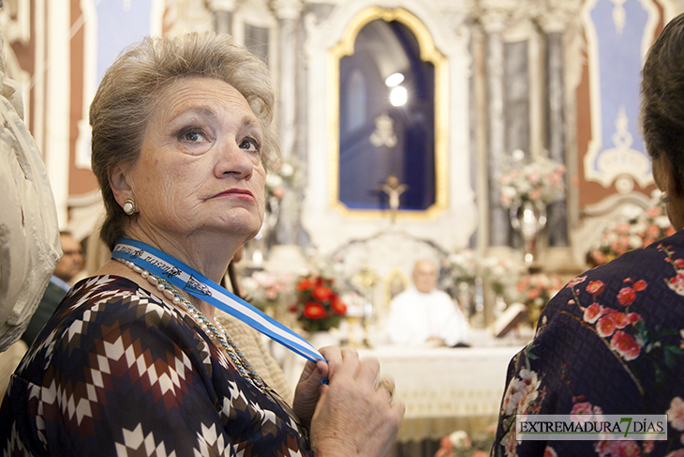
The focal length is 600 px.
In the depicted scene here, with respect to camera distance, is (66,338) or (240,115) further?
(240,115)

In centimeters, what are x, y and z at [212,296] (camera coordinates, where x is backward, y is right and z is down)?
(-137, -29, 15)

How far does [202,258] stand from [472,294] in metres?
5.53

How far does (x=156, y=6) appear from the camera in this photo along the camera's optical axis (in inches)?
253

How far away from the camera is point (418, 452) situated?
4809mm

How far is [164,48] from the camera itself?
4.88 ft

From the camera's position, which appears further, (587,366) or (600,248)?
(600,248)

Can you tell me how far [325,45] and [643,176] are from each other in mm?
4128

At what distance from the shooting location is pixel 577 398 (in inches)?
42.3

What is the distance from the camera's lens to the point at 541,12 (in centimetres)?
711

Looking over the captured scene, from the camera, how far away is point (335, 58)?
22.6 feet

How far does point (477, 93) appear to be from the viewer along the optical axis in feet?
23.5

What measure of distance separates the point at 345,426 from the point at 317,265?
480 centimetres

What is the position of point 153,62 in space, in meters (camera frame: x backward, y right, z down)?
(-1.47, -0.46, -0.41)

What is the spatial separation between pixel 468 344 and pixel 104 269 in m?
4.07

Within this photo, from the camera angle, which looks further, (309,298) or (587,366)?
(309,298)

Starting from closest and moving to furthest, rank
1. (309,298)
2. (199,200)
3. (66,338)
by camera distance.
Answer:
(66,338) → (199,200) → (309,298)

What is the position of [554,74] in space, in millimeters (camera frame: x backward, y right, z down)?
(-7059, 2494, -1806)

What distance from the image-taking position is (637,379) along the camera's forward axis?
104cm

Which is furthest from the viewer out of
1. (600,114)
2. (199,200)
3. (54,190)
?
(600,114)

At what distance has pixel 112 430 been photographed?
3.10 ft

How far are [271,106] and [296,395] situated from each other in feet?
2.65

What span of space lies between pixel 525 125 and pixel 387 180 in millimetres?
1767
